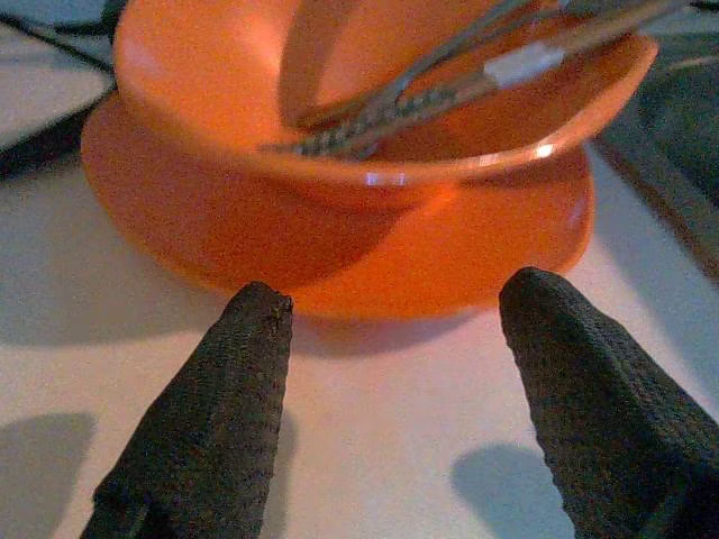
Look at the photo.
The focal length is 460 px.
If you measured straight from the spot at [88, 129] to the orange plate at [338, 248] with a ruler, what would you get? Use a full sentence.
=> Going straight from the spot at [88, 129] to the orange plate at [338, 248] covers 0.117 metres.
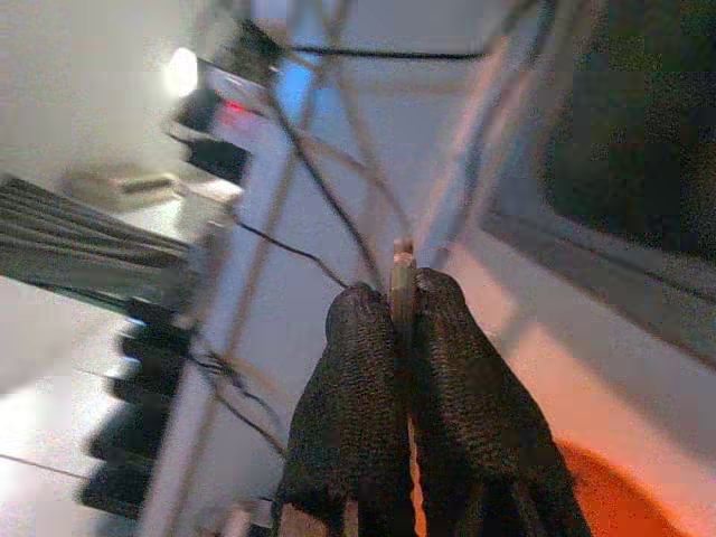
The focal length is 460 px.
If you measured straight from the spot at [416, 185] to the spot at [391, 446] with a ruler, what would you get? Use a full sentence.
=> Going straight from the spot at [416, 185] to the spot at [391, 446] covers 0.437 metres.
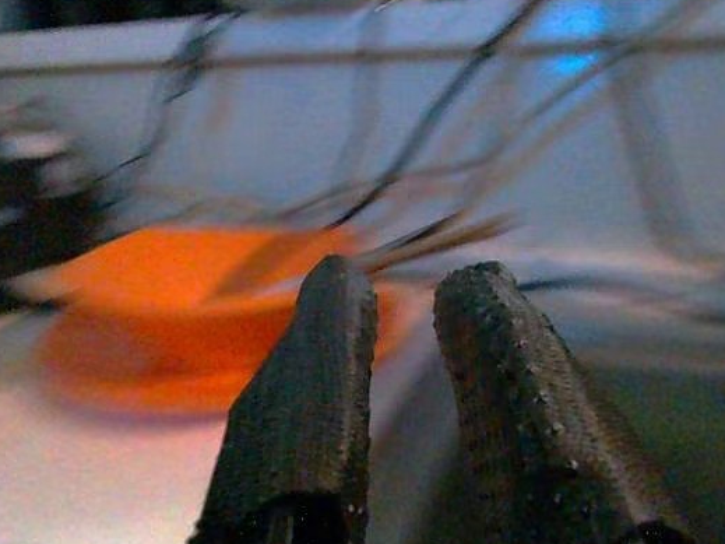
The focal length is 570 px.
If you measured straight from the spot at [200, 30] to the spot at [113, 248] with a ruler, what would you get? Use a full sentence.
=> Going straight from the spot at [200, 30] to the spot at [113, 248] covers 0.235 metres.
